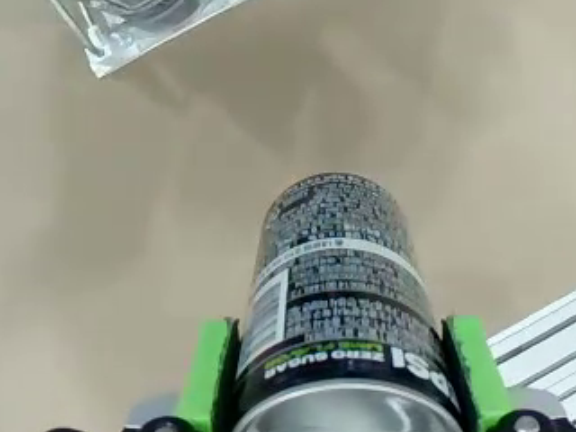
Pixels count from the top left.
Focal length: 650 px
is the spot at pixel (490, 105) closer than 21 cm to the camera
no

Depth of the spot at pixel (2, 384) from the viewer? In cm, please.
35.4 cm

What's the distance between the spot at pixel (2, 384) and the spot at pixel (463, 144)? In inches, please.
11.7 in

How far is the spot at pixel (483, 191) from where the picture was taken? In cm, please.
32.5 cm

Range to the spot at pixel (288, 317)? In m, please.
0.133 m

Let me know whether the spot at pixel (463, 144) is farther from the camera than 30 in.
no

